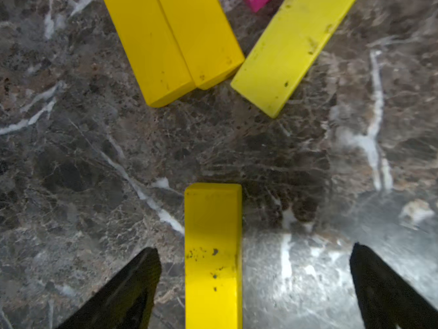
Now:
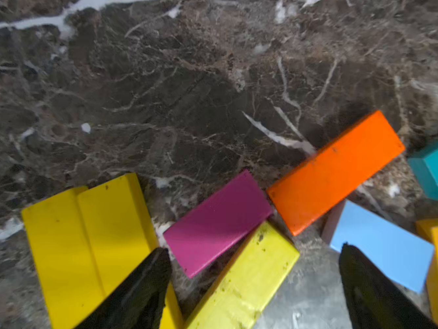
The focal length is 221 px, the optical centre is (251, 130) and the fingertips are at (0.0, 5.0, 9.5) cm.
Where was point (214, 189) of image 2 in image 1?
out of view
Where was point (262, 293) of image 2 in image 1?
[334, 6]
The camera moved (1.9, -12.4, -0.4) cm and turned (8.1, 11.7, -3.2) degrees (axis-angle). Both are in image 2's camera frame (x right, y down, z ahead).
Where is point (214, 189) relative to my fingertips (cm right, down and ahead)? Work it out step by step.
Same point in image 1: out of view, so can't triangulate
Depth ~ 14.5 cm
Right of the camera ~ -2.4 cm
Down from the camera ~ 3.6 cm
Offset = (right, down, depth) - fingertips = (-2.4, 3.6, 14.5) - (0.0, 5.0, 9.5) = (-2.4, -1.4, 5.0) cm
Would the fingertips close on that exact spot? no
